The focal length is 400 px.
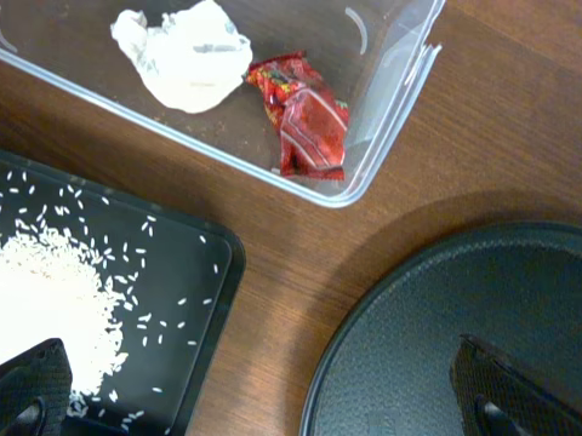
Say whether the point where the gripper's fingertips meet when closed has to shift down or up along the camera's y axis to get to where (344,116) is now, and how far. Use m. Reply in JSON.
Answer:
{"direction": "up", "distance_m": 0.102}

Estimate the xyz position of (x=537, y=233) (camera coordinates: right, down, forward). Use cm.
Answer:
(20.3, 1.3, 33.8)

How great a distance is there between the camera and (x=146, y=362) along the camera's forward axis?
0.966 feet

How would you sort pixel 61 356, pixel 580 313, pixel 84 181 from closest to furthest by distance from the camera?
pixel 61 356 → pixel 84 181 → pixel 580 313

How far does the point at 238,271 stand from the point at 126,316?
0.301ft

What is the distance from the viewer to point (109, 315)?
0.953 feet

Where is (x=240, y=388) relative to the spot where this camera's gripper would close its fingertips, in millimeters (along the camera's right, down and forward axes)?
(-33, 101, 213)

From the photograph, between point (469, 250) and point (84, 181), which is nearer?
point (84, 181)

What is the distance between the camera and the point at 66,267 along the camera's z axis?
28.6cm

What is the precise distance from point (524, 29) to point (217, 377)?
388 mm

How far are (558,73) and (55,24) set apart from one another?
0.417 m

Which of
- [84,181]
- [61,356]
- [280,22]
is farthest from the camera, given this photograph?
[280,22]

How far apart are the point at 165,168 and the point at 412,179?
200 mm

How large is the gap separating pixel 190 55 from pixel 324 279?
0.196 metres

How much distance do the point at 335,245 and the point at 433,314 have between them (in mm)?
98

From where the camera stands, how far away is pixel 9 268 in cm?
28.0

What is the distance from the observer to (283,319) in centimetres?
31.3

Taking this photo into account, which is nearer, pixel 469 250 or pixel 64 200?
pixel 64 200

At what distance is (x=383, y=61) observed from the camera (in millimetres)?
299

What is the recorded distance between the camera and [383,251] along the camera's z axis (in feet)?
1.070

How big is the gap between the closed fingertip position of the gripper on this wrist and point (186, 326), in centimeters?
22.3

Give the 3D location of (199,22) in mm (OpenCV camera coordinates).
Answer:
(-65, -138, 273)

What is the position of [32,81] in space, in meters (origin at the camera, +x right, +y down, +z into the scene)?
(-0.199, -0.105, 0.288)

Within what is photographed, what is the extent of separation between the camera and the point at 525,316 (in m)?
0.337

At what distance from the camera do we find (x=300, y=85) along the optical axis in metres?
0.270

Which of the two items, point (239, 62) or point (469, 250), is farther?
point (469, 250)

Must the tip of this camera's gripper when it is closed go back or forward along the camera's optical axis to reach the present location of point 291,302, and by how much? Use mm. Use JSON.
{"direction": "forward", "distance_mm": 220}
